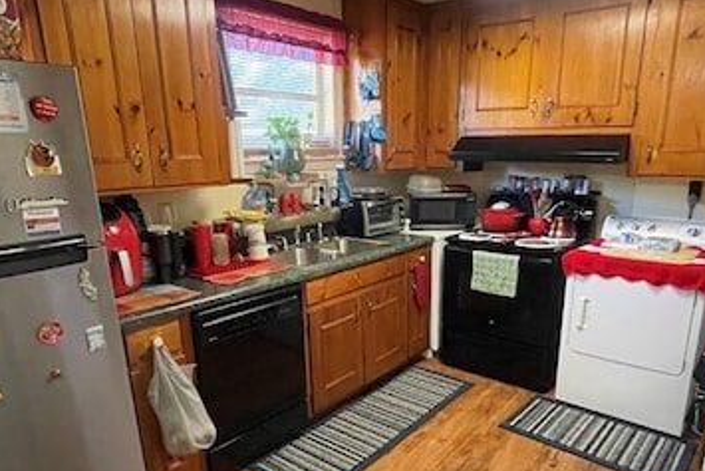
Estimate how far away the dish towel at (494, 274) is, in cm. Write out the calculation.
Edge pixels: (471, 274), (519, 274)
Physical size ≈ 28.5 cm
Apparent size = 519 - 471 = 48 px
Focal length ≈ 500 px
Depth = focal length · physical size / apparent size = 500 · 28.5 / 48 = 296.9 cm
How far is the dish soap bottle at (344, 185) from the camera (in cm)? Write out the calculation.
Edge pixels: (340, 166), (346, 203)
Physical size ≈ 23.7 cm
Apparent size = √((346 - 340)² + (203 - 166)²) = 37 px
Depth = focal length · physical size / apparent size = 500 · 23.7 / 37 = 320.3 cm
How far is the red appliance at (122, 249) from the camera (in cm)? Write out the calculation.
Edge pixels: (108, 201), (129, 293)
Physical size ≈ 37.2 cm
Apparent size = √((129 - 108)² + (293 - 201)²) = 94 px
Depth = focal length · physical size / apparent size = 500 · 37.2 / 94 = 197.9 cm
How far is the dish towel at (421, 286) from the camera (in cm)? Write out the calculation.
Edge pixels: (419, 259), (422, 308)
Physical size ≈ 30.5 cm
Apparent size = √((422 - 419)² + (308 - 259)²) = 49 px
Depth = focal length · physical size / apparent size = 500 · 30.5 / 49 = 311.2 cm
